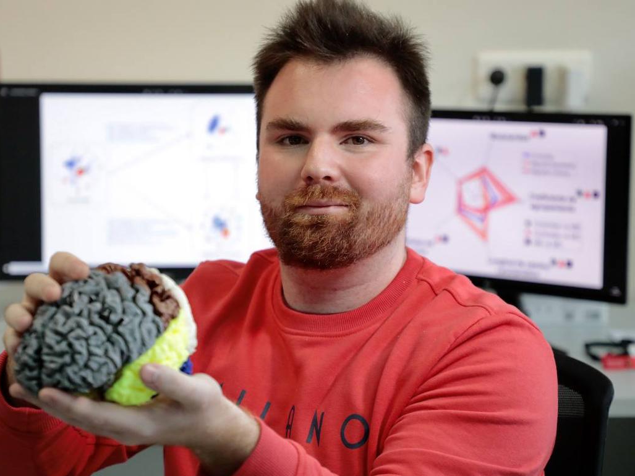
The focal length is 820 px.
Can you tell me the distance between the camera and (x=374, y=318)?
1.06m

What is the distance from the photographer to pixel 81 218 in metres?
1.85

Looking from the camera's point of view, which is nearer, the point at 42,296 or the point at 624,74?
the point at 42,296

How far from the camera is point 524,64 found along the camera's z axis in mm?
2029

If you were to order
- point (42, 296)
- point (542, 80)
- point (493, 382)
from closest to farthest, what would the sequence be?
point (42, 296)
point (493, 382)
point (542, 80)

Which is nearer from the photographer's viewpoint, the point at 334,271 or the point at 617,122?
the point at 334,271

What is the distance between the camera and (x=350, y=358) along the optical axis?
103cm

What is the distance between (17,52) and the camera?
2118mm

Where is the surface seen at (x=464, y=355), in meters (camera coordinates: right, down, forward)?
(0.17, 0.14, 0.96)

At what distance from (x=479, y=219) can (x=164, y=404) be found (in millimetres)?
1180

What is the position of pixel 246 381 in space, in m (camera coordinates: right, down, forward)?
(-0.09, 0.19, 1.08)

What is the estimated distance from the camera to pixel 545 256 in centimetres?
176

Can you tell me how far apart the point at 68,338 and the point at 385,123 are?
53 centimetres

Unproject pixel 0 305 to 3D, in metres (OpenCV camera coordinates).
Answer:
(-0.78, 0.16, 2.00)

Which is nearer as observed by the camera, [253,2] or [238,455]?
[238,455]

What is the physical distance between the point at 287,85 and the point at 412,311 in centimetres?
35

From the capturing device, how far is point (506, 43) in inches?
80.7

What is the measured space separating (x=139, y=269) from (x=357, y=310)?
346mm

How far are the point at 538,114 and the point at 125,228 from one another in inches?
37.1

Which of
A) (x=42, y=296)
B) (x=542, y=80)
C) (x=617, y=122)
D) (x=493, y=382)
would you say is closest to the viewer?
(x=42, y=296)

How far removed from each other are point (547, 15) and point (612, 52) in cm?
18

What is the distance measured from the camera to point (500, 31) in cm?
205

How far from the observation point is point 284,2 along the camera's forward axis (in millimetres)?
2082
